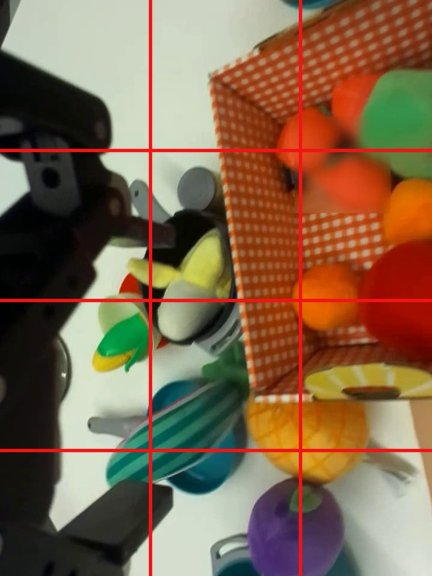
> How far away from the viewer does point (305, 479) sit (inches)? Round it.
Approximately 14 inches.
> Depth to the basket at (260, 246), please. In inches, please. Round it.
It's 14 inches away.
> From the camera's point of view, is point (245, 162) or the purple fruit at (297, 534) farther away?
The more distant is point (245, 162).
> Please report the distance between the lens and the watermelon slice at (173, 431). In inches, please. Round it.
Its depth is about 13 inches.
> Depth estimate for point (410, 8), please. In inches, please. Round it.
About 12 inches.
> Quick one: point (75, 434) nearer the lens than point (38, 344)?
No
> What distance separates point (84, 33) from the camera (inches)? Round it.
Close to 23 inches.
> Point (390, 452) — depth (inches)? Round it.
I'd say 15 inches.
